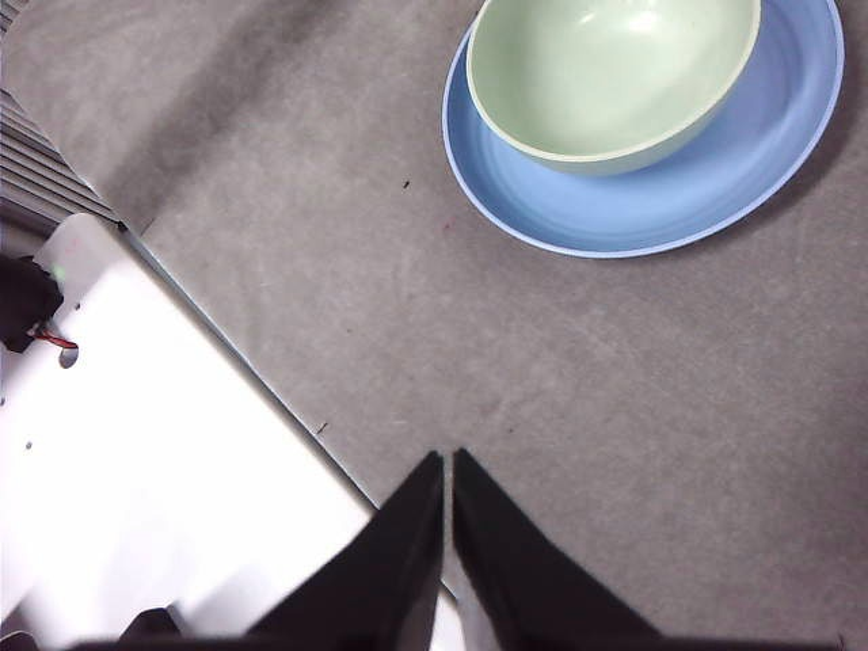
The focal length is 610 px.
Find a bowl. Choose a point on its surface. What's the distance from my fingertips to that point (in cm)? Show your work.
Where the fingertips would meet: pixel (449, 470), depth ≈ 12.3 cm
Bowl: pixel (598, 87), depth ≈ 34.8 cm
Ahead = object depth − fingertip depth = 34.8 − 12.3 = 22.5 cm
Right of the fingertips ≈ 8.6 cm
Down from the fingertips ≈ -16.4 cm
Distance = √(ahead² + right² + down²) = √(22.5² + 8.6² + (-16.4)²) = 29.1 cm
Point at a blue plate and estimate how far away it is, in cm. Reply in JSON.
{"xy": [661, 206], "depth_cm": 31.9}
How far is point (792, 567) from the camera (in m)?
0.261
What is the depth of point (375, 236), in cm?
38.4
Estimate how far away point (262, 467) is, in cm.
36.7
